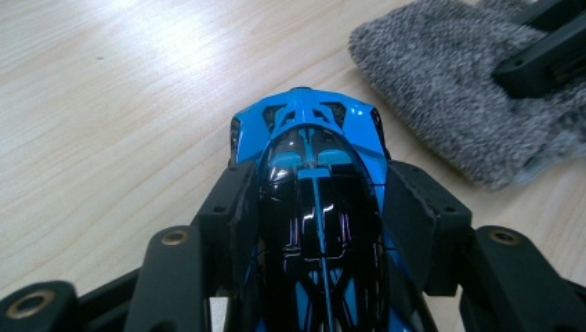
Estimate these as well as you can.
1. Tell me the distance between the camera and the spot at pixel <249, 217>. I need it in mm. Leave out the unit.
81
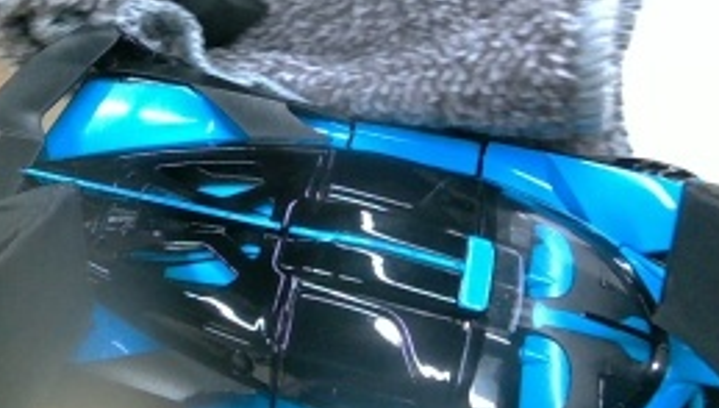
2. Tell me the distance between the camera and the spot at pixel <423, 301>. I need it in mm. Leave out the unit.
88
